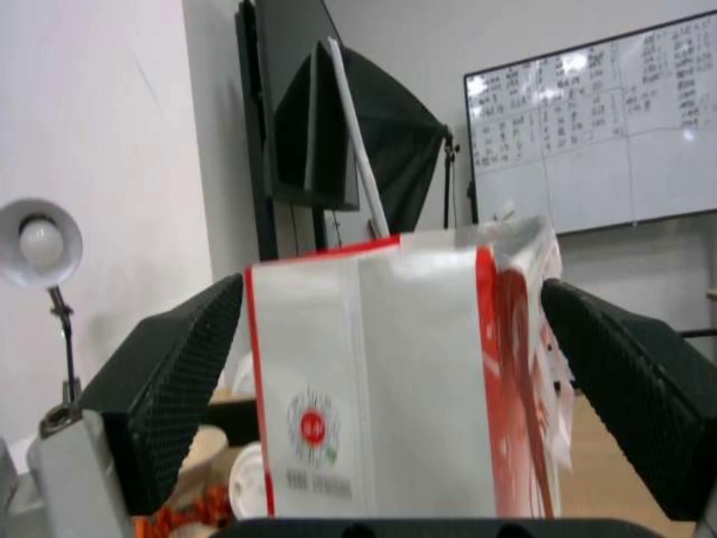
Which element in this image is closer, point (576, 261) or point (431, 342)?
point (431, 342)

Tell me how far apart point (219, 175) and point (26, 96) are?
51.8 centimetres

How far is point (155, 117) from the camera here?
0.858 meters

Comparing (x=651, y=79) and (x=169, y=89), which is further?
(x=651, y=79)

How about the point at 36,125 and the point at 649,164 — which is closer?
the point at 36,125

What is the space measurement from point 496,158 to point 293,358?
2.392m

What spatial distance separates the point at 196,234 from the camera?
85.6 cm

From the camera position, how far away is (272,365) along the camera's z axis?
27.0cm

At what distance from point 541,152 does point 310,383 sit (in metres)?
2.463

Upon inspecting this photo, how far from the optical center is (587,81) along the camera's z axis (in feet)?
7.301

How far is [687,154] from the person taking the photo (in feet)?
7.095

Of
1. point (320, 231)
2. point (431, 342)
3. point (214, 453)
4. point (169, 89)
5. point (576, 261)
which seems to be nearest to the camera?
point (431, 342)

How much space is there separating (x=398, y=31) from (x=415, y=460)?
9.497 feet

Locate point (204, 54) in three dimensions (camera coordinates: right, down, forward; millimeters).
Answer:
(-394, -410, 909)

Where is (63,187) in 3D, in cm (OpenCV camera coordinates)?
(-75.7, -16.2, 91.7)

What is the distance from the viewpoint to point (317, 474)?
0.260m

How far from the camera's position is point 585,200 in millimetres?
2288

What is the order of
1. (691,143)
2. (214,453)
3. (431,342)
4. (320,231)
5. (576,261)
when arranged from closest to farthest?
(431,342) → (214,453) → (320,231) → (691,143) → (576,261)

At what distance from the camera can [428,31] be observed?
2673 millimetres

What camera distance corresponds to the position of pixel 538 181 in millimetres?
2334

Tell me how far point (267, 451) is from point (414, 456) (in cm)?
12.9

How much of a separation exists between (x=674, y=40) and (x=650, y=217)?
775 mm

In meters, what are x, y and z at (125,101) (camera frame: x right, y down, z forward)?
(-0.567, -0.309, 0.869)
